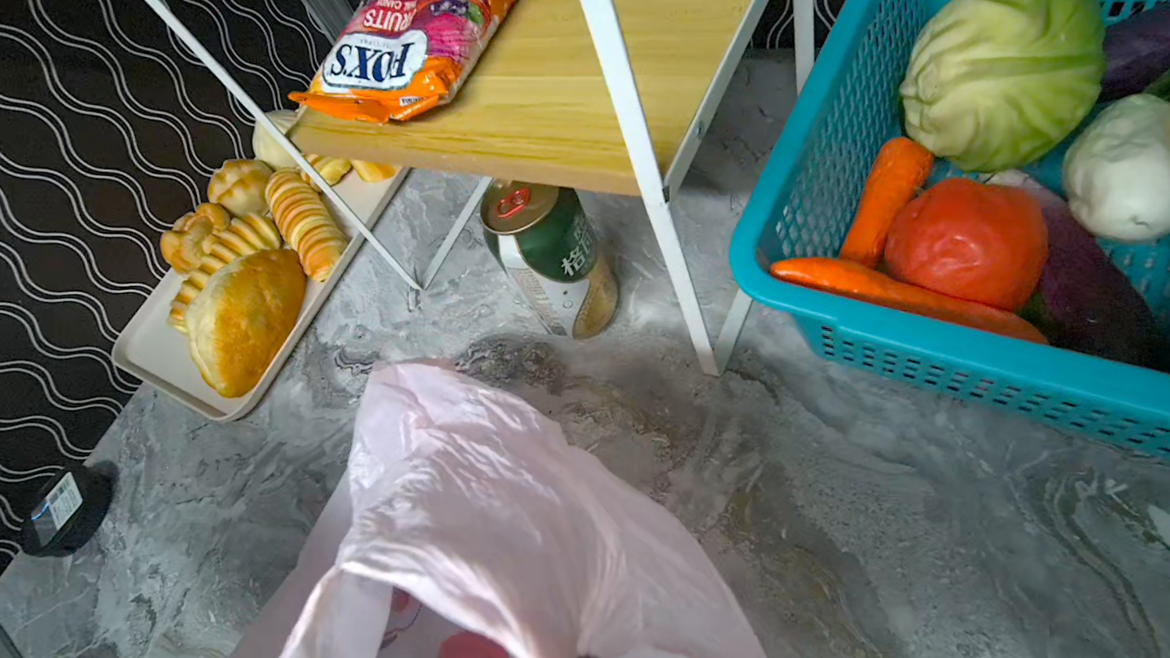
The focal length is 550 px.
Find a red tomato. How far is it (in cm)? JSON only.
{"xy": [967, 236], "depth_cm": 27.1}
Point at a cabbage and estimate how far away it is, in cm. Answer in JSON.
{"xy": [1000, 86], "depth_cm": 28.5}
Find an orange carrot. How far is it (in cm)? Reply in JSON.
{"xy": [842, 277], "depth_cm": 26.8}
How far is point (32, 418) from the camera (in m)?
0.575
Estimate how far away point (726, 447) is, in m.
0.342
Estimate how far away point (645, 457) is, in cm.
35.8
